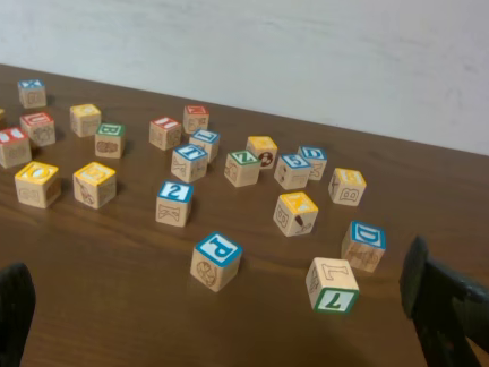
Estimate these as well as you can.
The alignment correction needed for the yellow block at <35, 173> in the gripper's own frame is 172 millimeters left and 83 millimeters down.
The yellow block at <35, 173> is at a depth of 347 millimeters.
